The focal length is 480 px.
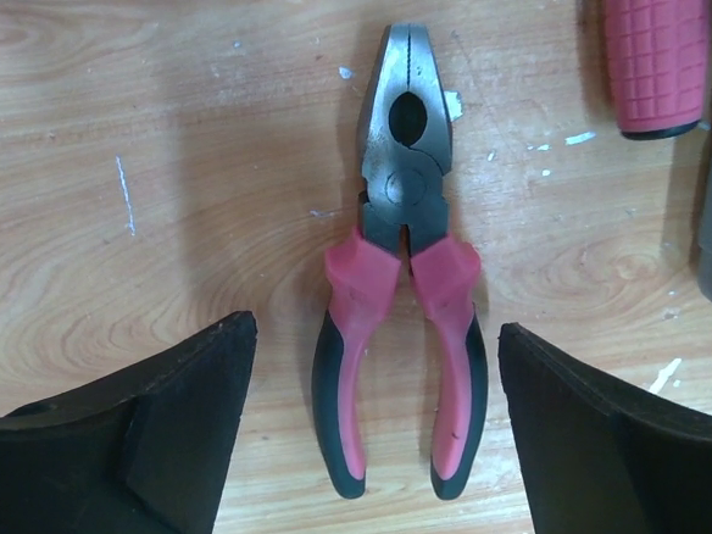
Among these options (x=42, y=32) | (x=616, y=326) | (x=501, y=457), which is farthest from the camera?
(x=501, y=457)

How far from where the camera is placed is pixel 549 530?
0.10 metres

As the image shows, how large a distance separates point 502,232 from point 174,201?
9.9cm

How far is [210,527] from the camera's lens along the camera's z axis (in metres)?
0.12

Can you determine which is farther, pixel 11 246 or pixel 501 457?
pixel 501 457

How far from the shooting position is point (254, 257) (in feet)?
0.48

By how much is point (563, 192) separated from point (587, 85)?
0.100 ft

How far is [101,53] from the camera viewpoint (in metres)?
0.12

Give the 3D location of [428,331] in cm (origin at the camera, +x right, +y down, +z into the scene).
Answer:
(2.5, 2.2, 16.1)

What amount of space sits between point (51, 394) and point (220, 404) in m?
0.08

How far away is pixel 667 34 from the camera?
0.348ft

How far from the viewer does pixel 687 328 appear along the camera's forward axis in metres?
0.17

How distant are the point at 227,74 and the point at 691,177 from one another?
5.55 inches

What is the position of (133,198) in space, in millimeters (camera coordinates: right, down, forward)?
(-64, -20, 139)

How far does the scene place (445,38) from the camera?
12.4cm

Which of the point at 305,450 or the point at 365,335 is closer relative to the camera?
the point at 365,335

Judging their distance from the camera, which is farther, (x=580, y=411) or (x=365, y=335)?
(x=365, y=335)

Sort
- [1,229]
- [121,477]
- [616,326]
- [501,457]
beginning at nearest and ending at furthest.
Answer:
1. [121,477]
2. [1,229]
3. [616,326]
4. [501,457]

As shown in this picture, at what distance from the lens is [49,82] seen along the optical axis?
0.12m

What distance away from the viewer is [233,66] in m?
0.12

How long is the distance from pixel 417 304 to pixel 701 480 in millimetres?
106

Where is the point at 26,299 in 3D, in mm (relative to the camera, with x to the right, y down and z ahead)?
(-102, 10, 150)

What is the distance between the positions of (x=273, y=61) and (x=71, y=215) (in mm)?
73
